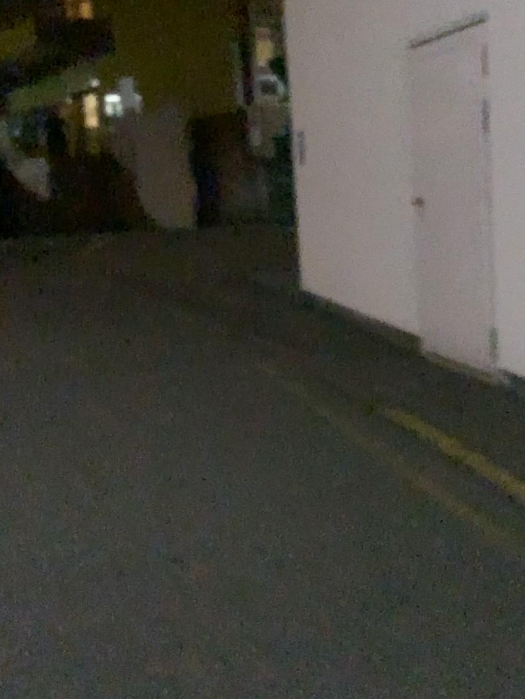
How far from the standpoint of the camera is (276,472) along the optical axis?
449 centimetres

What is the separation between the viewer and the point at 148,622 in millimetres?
3086

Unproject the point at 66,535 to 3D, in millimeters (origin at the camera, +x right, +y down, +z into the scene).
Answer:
(-745, 709, 3788)

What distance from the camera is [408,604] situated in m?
3.18

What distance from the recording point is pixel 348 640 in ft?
9.69

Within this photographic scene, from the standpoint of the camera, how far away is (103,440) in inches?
198

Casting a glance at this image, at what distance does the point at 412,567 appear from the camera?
3.44 meters

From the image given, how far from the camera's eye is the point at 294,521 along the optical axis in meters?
3.89

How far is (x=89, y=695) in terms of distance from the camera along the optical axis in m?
2.69

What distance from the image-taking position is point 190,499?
4.16 meters
